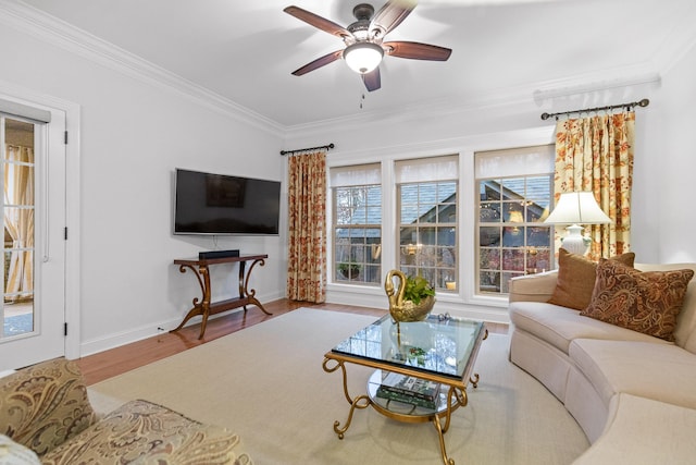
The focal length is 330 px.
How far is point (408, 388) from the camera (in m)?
1.86
